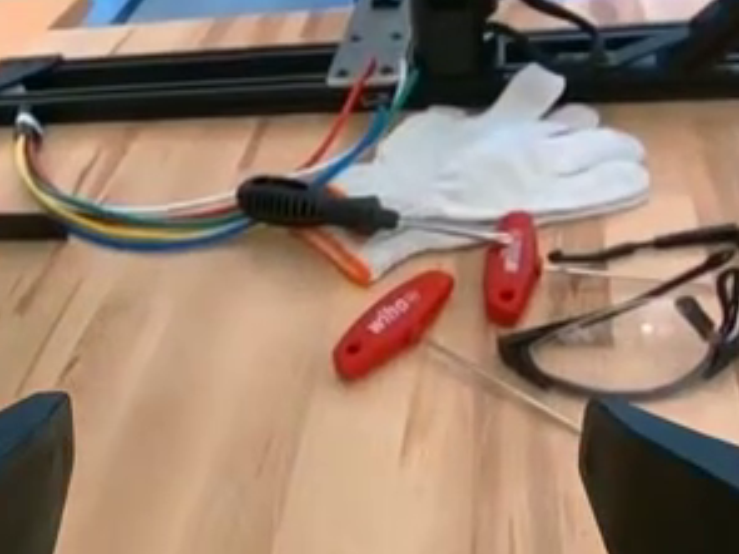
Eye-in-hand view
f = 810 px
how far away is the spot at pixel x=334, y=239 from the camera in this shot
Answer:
447mm
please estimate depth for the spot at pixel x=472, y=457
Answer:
339mm
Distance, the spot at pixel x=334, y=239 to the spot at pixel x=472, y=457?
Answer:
156mm
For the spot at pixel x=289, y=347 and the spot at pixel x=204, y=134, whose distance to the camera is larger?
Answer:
the spot at pixel x=204, y=134
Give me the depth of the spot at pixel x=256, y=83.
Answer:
579mm
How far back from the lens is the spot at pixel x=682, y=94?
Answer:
534mm
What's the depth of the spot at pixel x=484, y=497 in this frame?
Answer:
323mm
